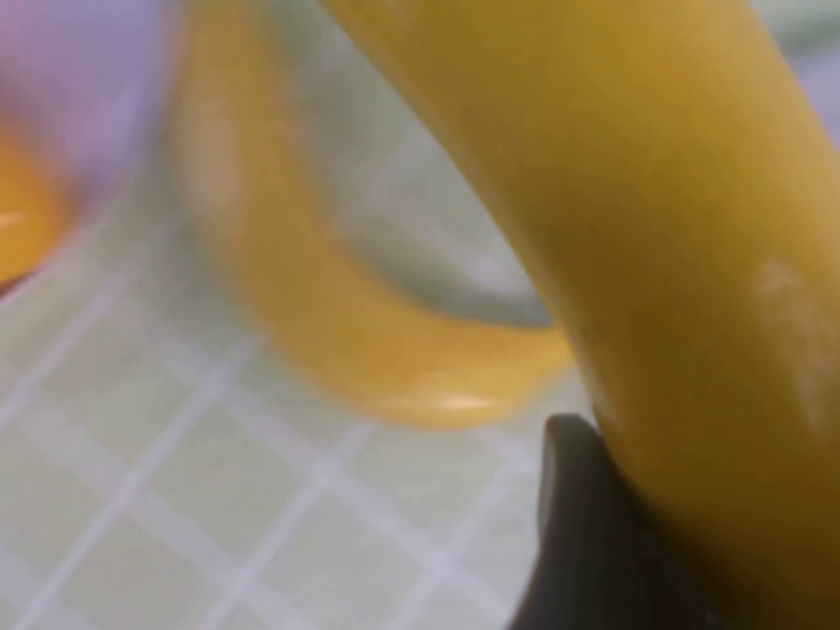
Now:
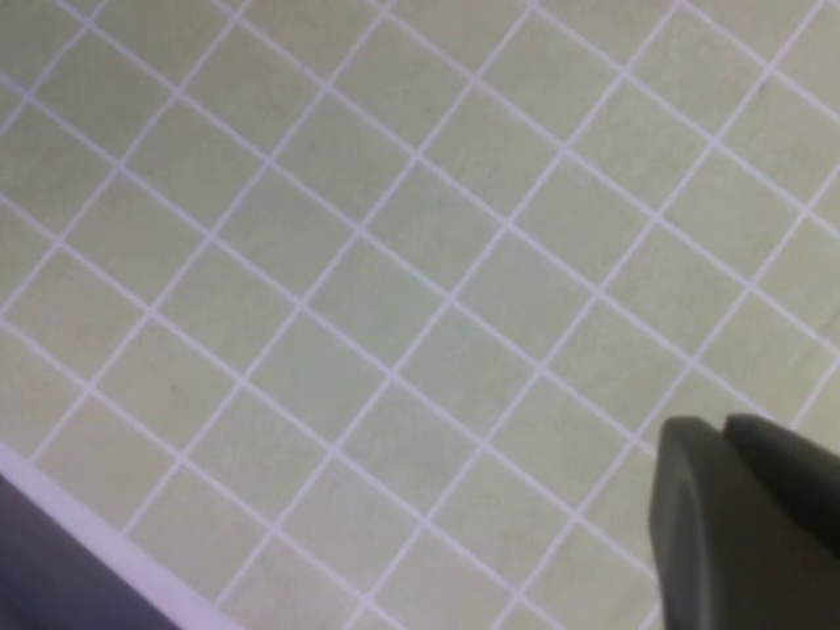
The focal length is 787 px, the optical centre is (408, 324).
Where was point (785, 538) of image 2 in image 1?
on the gripper
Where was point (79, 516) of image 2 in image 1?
out of view
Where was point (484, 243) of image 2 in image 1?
out of view
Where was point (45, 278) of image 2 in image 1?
out of view
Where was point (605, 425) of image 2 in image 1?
out of view
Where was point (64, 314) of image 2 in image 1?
out of view
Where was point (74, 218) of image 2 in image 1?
out of view
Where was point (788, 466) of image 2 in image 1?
on the gripper
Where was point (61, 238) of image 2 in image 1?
out of view
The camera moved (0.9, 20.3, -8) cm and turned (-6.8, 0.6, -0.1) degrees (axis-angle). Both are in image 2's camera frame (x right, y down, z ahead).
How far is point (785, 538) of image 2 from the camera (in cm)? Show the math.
Match in image 1: it moves with the camera, so can't triangulate
Depth by eye ≈ 8.1 cm
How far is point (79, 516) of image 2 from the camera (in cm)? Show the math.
Match in image 1: out of view, so can't triangulate
Depth by eye ≈ 31.8 cm
